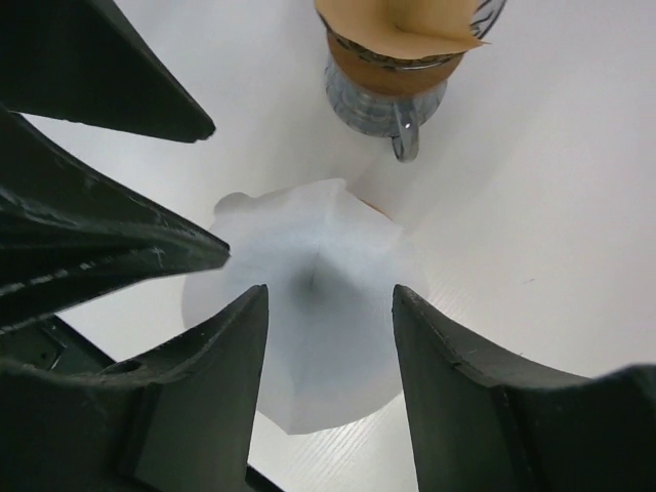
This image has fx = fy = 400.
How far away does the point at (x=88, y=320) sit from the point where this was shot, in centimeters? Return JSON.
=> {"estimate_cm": 40.3}
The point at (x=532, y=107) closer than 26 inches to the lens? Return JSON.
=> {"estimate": true}
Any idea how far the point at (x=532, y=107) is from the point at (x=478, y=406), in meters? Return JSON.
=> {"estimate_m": 0.380}
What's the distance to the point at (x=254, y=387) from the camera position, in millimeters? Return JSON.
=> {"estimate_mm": 121}
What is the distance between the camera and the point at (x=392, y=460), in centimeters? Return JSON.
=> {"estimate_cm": 39.1}
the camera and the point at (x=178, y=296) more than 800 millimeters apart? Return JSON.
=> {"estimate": false}
